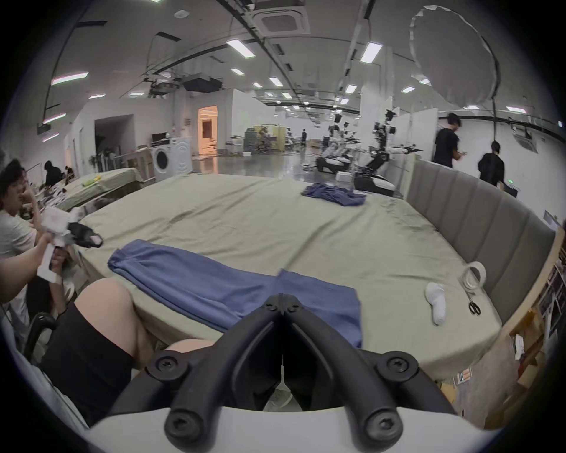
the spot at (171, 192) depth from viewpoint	87 cm
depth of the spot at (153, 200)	75 cm
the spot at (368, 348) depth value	23 cm
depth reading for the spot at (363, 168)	253 cm
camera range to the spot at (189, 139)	266 cm
